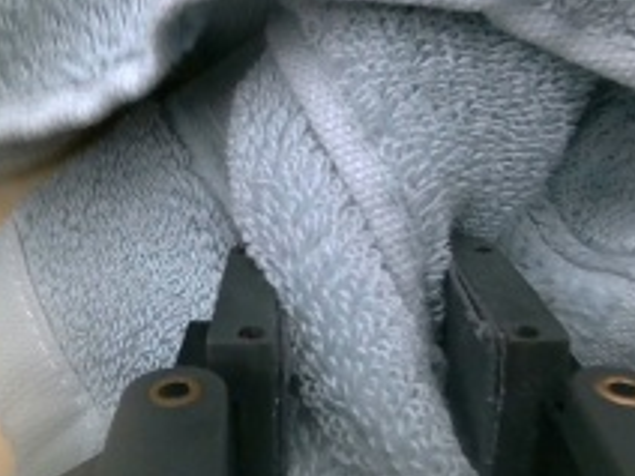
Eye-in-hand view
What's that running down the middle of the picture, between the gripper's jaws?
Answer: It's a folded terry towel.
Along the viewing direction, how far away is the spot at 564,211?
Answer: About 0.113 m.
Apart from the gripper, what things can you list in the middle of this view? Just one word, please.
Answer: Towel
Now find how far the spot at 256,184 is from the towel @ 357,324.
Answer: About 0.025 m.
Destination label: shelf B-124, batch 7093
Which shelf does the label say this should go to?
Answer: Shelf B-124
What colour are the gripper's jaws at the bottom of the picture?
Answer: The jaws are black or very dark grey.
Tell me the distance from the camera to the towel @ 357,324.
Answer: About 0.084 m.
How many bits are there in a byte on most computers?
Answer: Eight bits
